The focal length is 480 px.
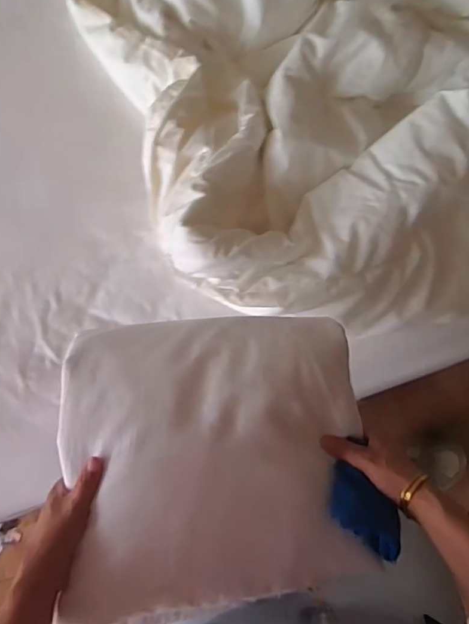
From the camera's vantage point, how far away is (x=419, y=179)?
25.38 inches

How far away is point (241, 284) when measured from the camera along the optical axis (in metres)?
0.69

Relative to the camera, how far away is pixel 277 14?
0.74 m

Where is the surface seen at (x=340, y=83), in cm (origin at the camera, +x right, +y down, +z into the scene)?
(16.6, -35.8, 72.7)

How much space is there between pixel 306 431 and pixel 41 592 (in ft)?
0.94

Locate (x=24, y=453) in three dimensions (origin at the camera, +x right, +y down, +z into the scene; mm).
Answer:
(-345, 231, 810)

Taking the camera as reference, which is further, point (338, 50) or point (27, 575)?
point (338, 50)

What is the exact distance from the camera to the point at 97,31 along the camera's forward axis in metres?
0.76

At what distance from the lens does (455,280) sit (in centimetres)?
70.3

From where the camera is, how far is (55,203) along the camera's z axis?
2.711 ft

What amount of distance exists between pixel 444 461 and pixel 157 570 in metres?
0.99

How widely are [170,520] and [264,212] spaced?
1.492ft

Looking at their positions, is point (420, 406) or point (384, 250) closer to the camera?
point (384, 250)

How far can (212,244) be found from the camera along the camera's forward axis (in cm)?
65.3

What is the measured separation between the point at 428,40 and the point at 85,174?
59.8 centimetres

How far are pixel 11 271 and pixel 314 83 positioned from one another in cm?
58.6

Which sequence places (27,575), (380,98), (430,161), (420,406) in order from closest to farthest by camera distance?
(27,575), (430,161), (380,98), (420,406)

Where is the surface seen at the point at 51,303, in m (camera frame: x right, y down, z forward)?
(-0.308, -0.015, 0.817)

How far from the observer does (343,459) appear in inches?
20.44

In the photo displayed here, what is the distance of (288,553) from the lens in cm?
49.2

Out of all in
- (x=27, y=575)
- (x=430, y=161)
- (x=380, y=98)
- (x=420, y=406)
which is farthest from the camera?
(x=420, y=406)

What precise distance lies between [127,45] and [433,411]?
1159 millimetres

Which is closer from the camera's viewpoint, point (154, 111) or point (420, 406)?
point (154, 111)
